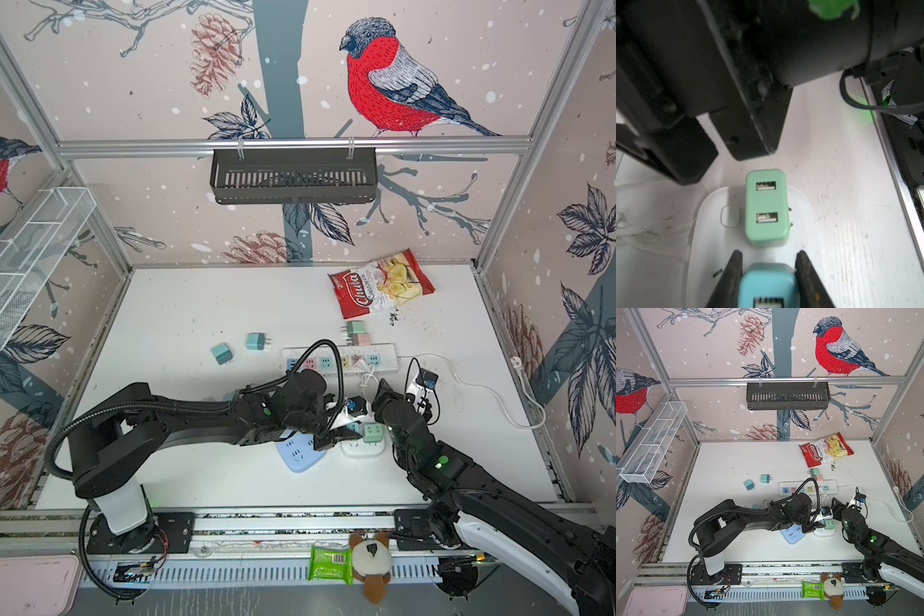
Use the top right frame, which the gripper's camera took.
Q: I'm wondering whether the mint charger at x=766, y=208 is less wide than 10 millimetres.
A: No.
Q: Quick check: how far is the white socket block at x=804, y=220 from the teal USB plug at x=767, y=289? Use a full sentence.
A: A string stretched from the white socket block at x=804, y=220 to the teal USB plug at x=767, y=289 would measure 76 millimetres.
